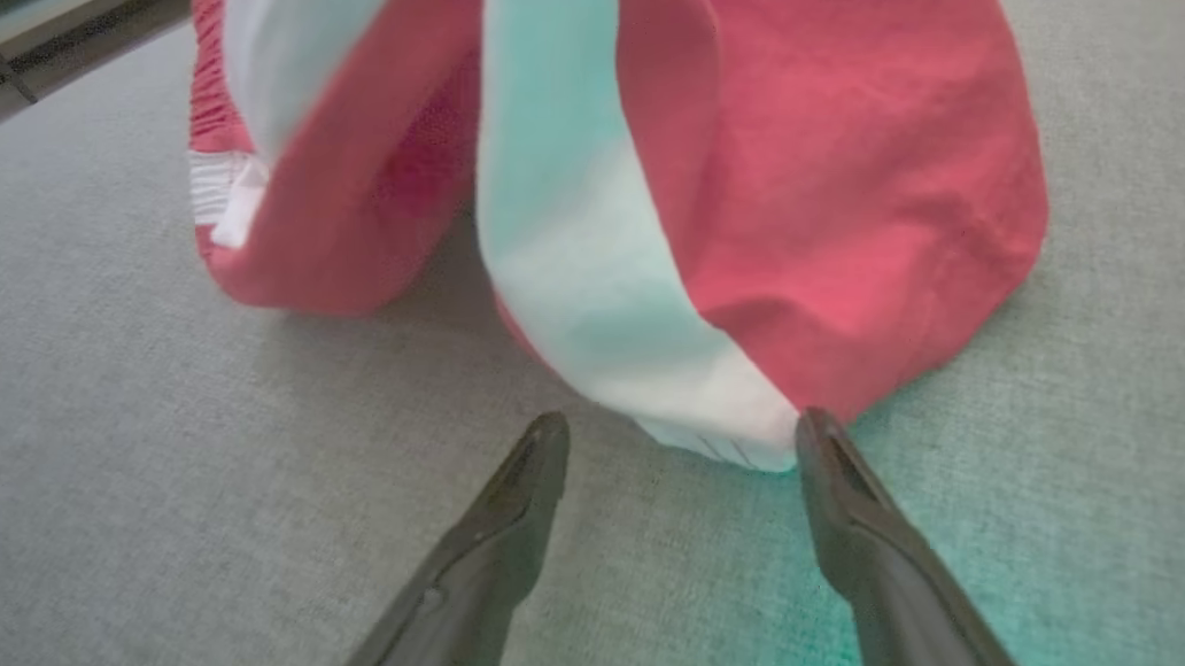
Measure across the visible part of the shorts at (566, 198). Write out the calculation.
True span ≈ 20.6 cm
Opposite edges: (192, 198), (1046, 198)
Span in pixels = 1046 - 192 = 854 px
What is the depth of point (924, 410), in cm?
12.4
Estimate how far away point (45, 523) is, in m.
0.146
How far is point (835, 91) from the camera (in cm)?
12.1
